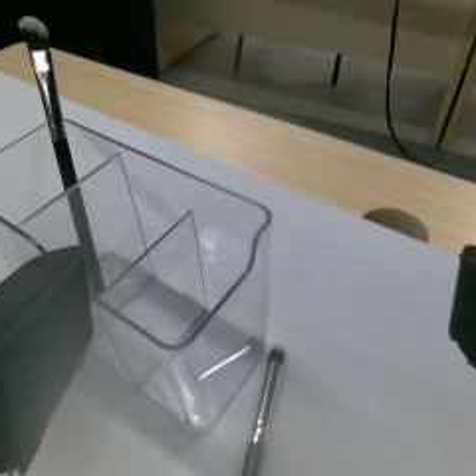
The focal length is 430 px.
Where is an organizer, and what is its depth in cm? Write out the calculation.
Pixel: (179, 233)
Endpoints: (8, 146), (264, 347)
Size in pixels = sqrt((264 - 8)^2 + (347 - 146)^2) = 325 px
True size: about 15.4 cm
Depth = focal length * true size / size in pixels = 430 * 15.4 / 325 = 20.4 cm
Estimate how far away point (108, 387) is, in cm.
22.2
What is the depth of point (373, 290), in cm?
25.4
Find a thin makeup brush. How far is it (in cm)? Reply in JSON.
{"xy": [34, 30], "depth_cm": 19.1}
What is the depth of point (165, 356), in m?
0.146
